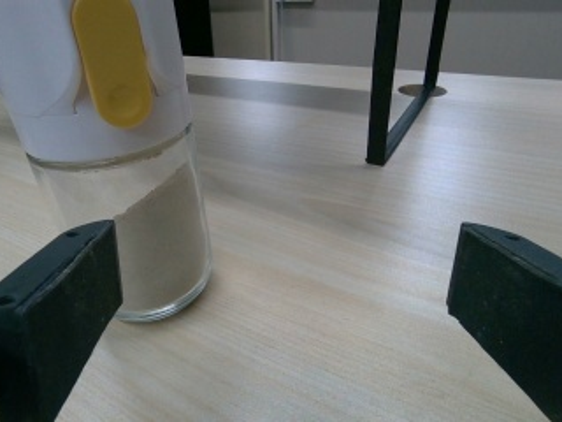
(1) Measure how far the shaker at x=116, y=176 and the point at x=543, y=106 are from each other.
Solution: Approximately 41.0 cm.
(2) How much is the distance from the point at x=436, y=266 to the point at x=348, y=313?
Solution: Approximately 5.7 cm.
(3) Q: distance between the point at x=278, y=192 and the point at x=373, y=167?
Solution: Approximately 7.7 cm.
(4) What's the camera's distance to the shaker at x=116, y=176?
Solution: Approximately 11.9 cm.
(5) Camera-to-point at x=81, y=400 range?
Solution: Approximately 13.6 cm.
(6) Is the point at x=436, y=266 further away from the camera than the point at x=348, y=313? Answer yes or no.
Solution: Yes.
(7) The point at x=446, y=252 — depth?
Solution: Approximately 20.8 cm.
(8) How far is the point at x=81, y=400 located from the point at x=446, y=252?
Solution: Approximately 18.3 cm.
